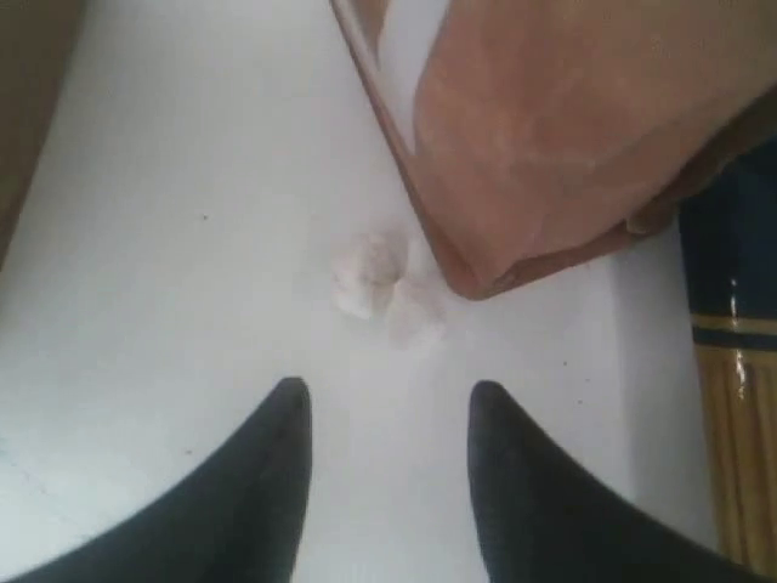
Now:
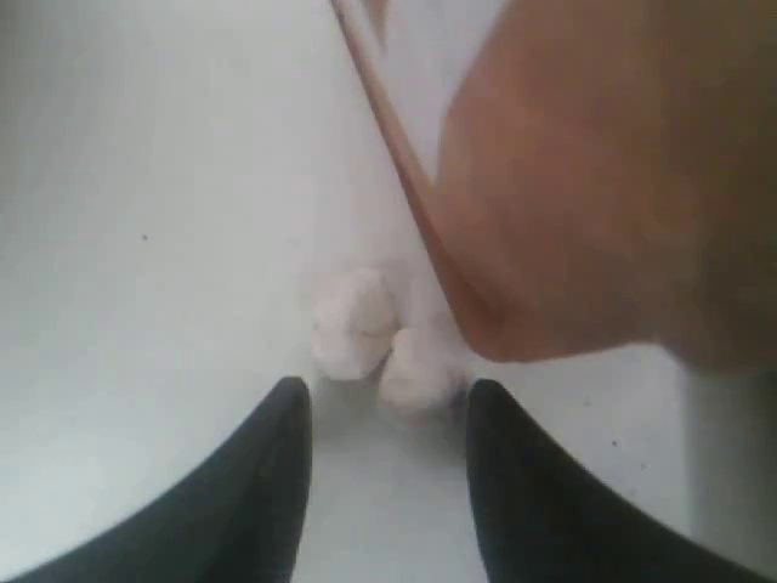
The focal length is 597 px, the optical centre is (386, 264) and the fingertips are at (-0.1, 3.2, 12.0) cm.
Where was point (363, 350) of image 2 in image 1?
[373, 296]
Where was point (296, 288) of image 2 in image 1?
[320, 252]
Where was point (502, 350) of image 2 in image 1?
[476, 291]
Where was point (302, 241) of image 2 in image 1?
[323, 215]
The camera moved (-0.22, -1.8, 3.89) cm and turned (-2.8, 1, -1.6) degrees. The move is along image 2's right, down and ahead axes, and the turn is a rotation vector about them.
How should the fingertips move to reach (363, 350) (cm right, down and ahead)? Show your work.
Match in image 1: (373, 296)
Lens distortion: small
Corrected for the turn = (373, 296) rotated by (2.8, -1, 1.6) degrees = (362, 266)
Shift in y = 266 - 350 = -84 px
Pixels from centre = 266 - 264 = 2 px
Depth = (focal length × move down - pixels from centre × move ahead) / shift = (597 × (-1.8) - 2 × 3.89) / (-84) = (-1074.6 - 7.78) / (-84) = -1082.38 / (-84) = 12.9 cm
Right of the camera = (x - centre x) × depth / focal length = (363 - 386) × 12.9 / 597 = -0.5 cm
Down from the camera = (y - centre y) × depth / focal length = (350 - 264) × 12.9 / 597 = 1.9 cm
From the fingertips = (right, down, depth) - fingertips = (-0.5, 1.9, 12.9) - (-0.1, 3.2, 12.0) = (-0.4, -1.3, 0.9) cm
Is that point where the fingertips would close? maybe
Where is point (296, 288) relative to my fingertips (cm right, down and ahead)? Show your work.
Match in image 1: (320, 252)
Lens distortion: small
Corrected for the turn = (320, 252) rotated by (2.8, -1, 1.6) degrees = (310, 221)
Shift in y = 221 - 288 = -67 px
Pixels from centre = 221 - 264 = -43 px
Depth = (focal length × move down - pixels from centre × move ahead) / shift = (597 × (-1.8) - (-43) × 3.89) / (-67) = (-1074.6 - (-167.27)) / (-67) = -907.33 / (-67) = 13.5 cm
Right of the camera = (x - centre x) × depth / focal length = (296 - 386) × 13.5 / 597 = -2.0 cm
Down from the camera = (y - centre y) × depth / focal length = (288 - 264) × 13.5 / 597 = 0.5 cm
From the fingertips = (right, down, depth) - fingertips = (-2.0, 0.5, 13.5) - (-0.1, 3.2, 12.0) = (-1.9, -2.7, 1.5) cm
Is that point where the fingertips would close? no
